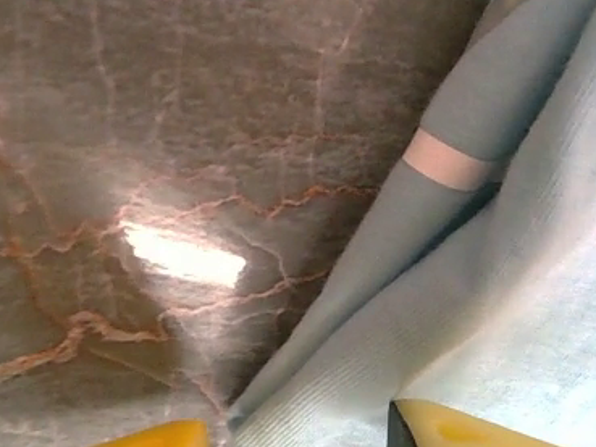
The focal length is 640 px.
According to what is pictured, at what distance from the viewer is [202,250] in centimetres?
8.8

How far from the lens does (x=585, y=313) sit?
0.110 m

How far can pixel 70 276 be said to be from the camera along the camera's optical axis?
0.083 metres

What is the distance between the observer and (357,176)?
89mm

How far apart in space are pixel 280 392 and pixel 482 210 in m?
0.042

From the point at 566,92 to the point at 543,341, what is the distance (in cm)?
5.0

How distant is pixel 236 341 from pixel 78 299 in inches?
1.02

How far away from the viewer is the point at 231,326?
9.8cm

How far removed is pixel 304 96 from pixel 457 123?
2.1 centimetres

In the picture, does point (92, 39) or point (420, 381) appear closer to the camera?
point (92, 39)

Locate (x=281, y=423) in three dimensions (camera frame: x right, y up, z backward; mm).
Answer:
(-3, -32, -102)

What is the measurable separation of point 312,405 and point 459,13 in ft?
0.202

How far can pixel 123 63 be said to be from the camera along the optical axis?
0.227 ft

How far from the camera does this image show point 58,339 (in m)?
0.088

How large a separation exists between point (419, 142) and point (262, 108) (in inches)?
0.88

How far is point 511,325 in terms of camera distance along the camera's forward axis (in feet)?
0.345

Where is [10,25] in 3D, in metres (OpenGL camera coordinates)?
(-0.029, 0.020, -0.063)

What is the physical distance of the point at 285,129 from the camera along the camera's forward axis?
0.081m

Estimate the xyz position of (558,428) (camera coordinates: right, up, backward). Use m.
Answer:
(0.049, -0.039, -0.122)

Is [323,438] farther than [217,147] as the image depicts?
Yes
